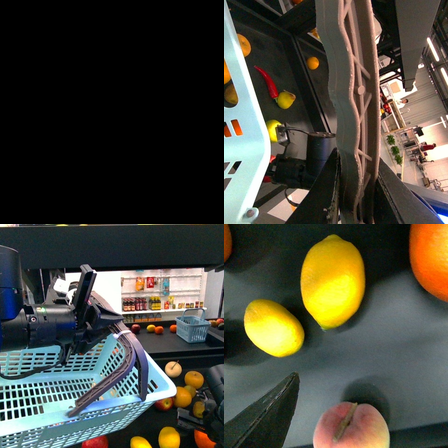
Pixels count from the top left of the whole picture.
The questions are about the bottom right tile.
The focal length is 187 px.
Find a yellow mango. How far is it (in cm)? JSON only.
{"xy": [332, 280], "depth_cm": 16.3}
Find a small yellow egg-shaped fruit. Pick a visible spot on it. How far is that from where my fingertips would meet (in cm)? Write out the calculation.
Where the fingertips would meet: pixel (373, 380), depth ~ 10.0 cm
Small yellow egg-shaped fruit: pixel (273, 328), depth ~ 20.1 cm
Ahead = object depth - fingertip depth = 20.1 - 10.0 = 10.1 cm
Right of the fingertips ~ -10.0 cm
Down from the fingertips ~ -3.3 cm
Distance = sqrt(ahead**2 + right**2 + down**2) = sqrt(10.1**2 + (-10.0)**2 + (-3.3)**2) = 14.6 cm
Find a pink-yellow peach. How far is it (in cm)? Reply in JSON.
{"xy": [351, 427], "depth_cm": 18.1}
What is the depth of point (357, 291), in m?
0.172
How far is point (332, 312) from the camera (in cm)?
17.1
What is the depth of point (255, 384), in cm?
26.8
